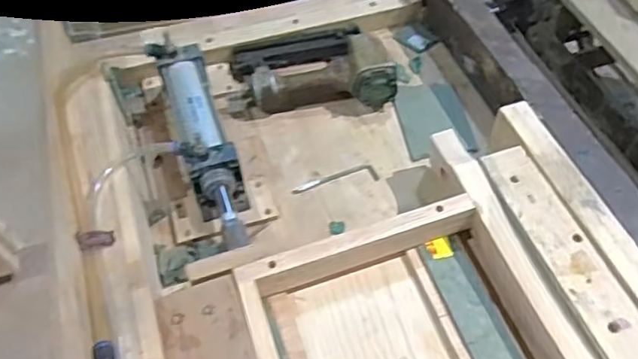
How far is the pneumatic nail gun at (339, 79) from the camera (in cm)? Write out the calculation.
Edge pixels: (231, 72), (397, 66)
Real span: about 23.5 cm
Apparent span = sqrt((397 - 231)^2 + (72 - 66)^2) = 166 px
Focal length: about 580 px
Depth = focal length * real span / apparent span = 580 * 23.5 / 166 = 82.1 cm
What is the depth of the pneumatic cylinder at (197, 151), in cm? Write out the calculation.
Edge pixels: (165, 33), (241, 247)
Real span: about 27.7 cm
Apparent span = sqrt((241 - 165)^2 + (247 - 33)^2) = 227 px
Depth = focal length * real span / apparent span = 580 * 27.7 / 227 = 70.8 cm
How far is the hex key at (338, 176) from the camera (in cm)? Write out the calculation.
Edge pixels: (291, 190), (378, 175)
Real span: about 11.3 cm
Apparent span = sqrt((378 - 291)^2 + (190 - 175)^2) = 88 px
Depth = focal length * real span / apparent span = 580 * 11.3 / 88 = 74.5 cm
